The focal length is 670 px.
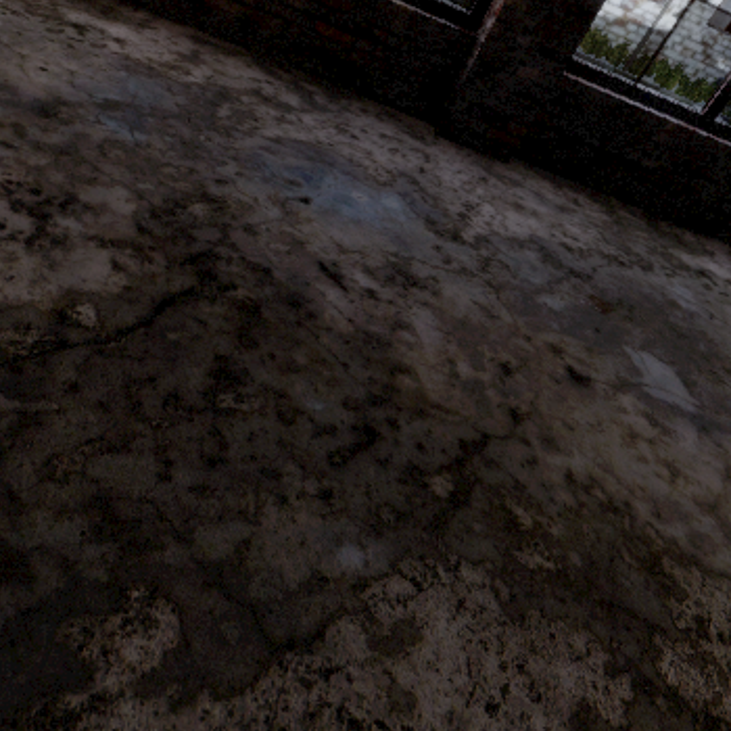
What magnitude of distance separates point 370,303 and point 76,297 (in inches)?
48.2

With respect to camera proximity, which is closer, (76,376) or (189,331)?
(76,376)

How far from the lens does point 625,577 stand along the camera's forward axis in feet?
7.71

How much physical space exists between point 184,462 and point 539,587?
1.12 meters

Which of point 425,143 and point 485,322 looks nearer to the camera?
point 485,322

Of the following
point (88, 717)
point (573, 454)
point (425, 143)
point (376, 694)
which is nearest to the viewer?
point (88, 717)

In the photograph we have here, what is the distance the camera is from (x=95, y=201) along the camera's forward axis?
2567 mm

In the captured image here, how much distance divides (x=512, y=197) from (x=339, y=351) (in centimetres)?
251

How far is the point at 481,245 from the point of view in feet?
12.4

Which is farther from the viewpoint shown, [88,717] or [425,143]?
[425,143]

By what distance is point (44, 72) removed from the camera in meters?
3.16

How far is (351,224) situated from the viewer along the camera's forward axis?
10.9 feet

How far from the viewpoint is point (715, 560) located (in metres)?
2.61

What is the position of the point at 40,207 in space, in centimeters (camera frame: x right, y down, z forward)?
(-124, -61, 240)

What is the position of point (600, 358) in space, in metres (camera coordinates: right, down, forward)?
(1.12, -0.06, 3.37)

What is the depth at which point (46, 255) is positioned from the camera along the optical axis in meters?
2.23

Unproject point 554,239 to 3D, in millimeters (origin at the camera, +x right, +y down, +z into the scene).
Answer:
(1177, -821, 4274)

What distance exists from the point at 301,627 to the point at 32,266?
57.1 inches

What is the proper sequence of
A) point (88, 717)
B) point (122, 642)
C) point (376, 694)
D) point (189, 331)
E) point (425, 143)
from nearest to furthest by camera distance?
point (88, 717)
point (122, 642)
point (376, 694)
point (189, 331)
point (425, 143)

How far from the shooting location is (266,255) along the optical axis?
9.20ft

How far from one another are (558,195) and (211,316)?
3410 millimetres

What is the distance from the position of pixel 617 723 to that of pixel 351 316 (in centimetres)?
156

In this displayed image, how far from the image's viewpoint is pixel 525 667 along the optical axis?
194 centimetres
